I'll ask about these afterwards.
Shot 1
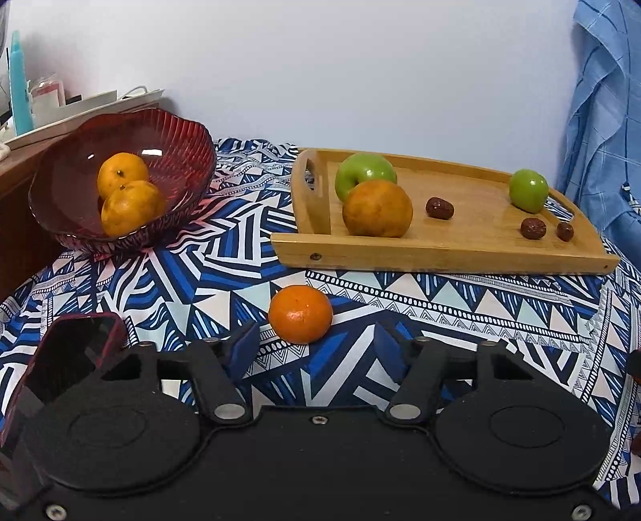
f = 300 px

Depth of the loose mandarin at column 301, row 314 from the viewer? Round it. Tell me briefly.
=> It's about 15 centimeters away.
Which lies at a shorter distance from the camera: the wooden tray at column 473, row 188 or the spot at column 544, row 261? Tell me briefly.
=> The spot at column 544, row 261 sits closer.
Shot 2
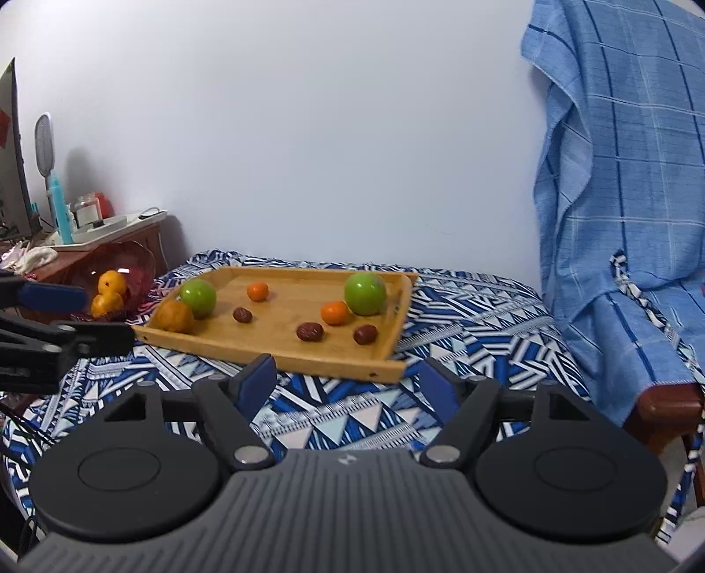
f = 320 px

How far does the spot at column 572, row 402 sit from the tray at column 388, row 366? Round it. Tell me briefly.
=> Roughly 24 centimeters in a straight line.
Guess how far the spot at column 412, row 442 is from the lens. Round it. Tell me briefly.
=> 25 centimeters from the camera.
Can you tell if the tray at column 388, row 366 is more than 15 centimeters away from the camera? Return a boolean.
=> True
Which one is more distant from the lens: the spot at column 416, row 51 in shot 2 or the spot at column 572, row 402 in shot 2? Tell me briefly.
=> The spot at column 416, row 51 in shot 2, by depth.
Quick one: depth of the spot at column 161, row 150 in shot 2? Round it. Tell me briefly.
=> About 76 centimeters from the camera.
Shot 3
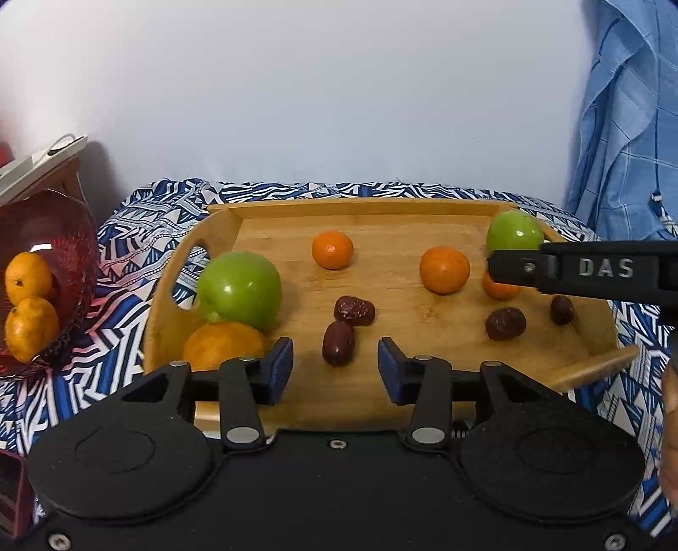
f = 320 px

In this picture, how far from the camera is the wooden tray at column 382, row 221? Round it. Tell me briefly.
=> 34 centimeters.
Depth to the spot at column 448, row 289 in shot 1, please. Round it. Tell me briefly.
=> Looks like 20 centimeters.
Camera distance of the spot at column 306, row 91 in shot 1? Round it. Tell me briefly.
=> Approximately 52 centimeters.
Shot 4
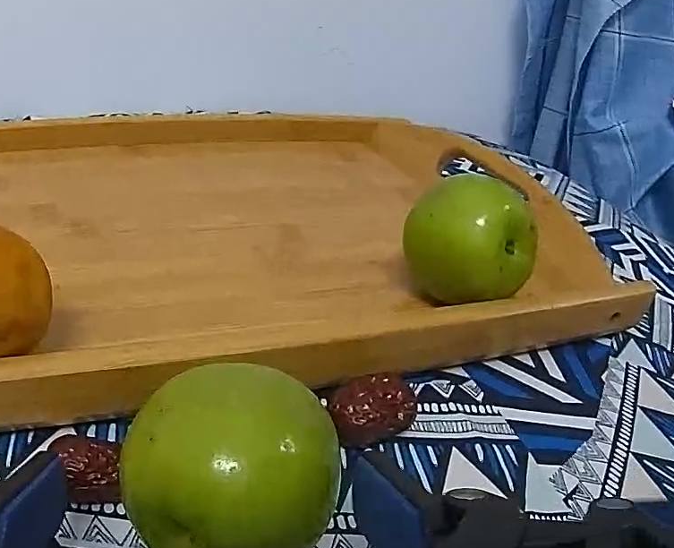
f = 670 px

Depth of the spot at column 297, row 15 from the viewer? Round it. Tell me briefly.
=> I'd estimate 60 centimeters.
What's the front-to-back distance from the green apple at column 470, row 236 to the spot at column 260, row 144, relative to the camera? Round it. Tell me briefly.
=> 18 centimeters behind.
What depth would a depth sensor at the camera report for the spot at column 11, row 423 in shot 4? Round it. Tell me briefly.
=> Close to 19 centimeters.
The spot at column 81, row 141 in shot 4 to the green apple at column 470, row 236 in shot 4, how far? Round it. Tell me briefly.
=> Best guess: 25 centimeters.
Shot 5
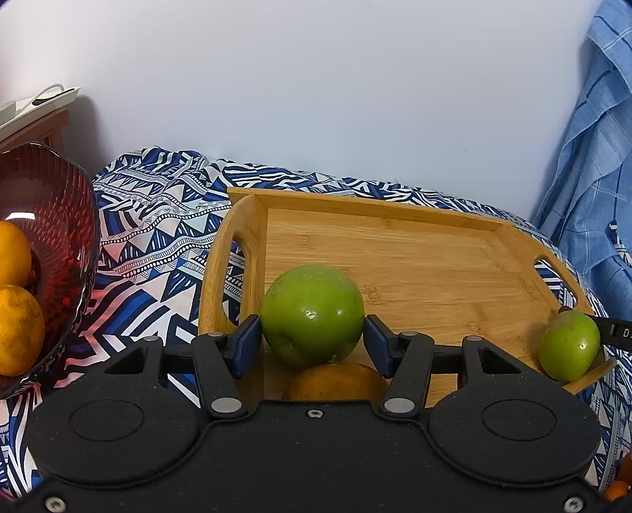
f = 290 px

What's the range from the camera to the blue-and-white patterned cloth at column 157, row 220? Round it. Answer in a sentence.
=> The camera is 26 centimeters from the blue-and-white patterned cloth at column 157, row 220.
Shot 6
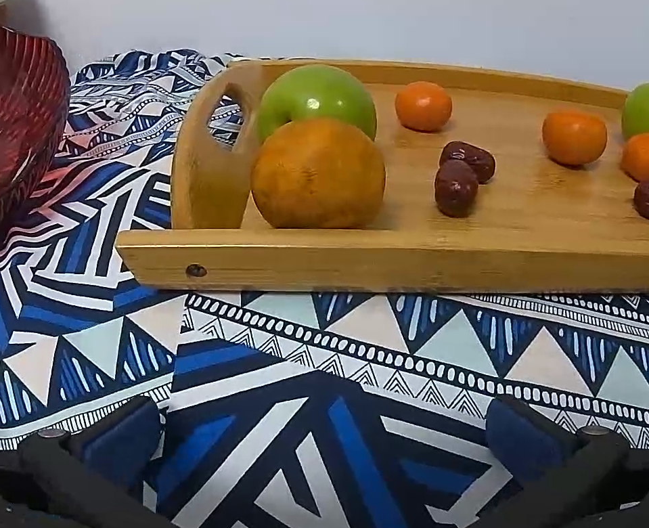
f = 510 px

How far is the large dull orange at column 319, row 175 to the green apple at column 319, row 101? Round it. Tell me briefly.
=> My estimate is 6 centimeters.
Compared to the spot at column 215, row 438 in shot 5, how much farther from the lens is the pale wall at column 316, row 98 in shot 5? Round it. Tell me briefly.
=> About 35 centimeters further away.
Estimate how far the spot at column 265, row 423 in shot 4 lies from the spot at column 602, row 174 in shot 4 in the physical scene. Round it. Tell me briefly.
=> I get 61 centimeters.
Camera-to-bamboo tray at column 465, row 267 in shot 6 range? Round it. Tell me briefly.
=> Somewhere near 18 centimeters.
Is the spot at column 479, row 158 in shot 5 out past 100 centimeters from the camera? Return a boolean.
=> False
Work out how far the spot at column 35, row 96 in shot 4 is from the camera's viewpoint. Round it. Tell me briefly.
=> Maybe 53 centimeters.
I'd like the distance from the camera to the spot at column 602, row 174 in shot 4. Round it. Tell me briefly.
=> Its depth is about 66 centimeters.
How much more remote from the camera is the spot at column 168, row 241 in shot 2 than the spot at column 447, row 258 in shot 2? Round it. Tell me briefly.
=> by 19 centimeters
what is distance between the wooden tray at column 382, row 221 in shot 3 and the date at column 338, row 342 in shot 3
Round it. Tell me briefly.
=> Best guess: 18 centimeters.
